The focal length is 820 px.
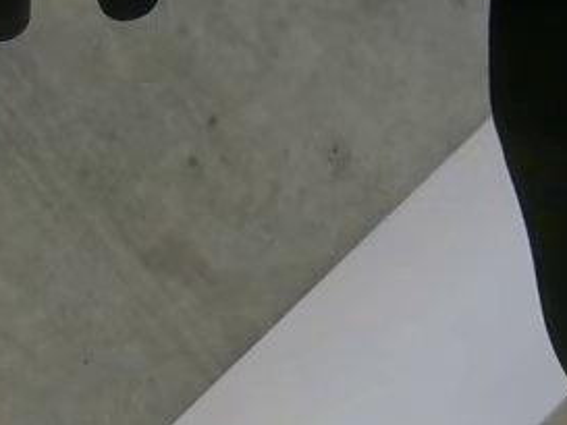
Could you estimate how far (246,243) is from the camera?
27.77 inches

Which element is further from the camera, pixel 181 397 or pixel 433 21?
pixel 433 21

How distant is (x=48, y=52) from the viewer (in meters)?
0.644

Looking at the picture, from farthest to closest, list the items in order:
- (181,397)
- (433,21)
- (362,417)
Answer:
(433,21), (181,397), (362,417)

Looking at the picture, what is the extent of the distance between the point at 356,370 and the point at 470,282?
0.296ft

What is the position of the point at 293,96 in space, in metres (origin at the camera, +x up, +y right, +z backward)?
(0.099, 0.006, -0.740)

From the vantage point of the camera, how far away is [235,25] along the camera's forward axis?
2.364ft

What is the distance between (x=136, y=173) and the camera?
0.667 meters

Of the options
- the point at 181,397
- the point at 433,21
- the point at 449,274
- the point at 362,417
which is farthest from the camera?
the point at 433,21

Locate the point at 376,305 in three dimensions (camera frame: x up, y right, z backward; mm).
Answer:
(-68, 66, -603)

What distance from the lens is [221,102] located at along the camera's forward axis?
707 mm

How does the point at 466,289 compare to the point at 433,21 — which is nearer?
the point at 466,289

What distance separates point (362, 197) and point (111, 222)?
0.234 meters

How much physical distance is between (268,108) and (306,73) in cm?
4.9

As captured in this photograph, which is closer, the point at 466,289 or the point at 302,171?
the point at 466,289

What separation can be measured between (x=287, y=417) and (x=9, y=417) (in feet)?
0.742

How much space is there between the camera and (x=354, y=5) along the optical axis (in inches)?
30.54

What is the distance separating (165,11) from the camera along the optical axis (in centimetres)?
69.3

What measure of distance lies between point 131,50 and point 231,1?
0.333ft

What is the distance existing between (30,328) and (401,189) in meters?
0.362

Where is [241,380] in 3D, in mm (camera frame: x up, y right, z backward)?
(-133, -33, -641)

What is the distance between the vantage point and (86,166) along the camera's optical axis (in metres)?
0.649

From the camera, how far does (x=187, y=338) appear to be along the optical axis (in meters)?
0.672
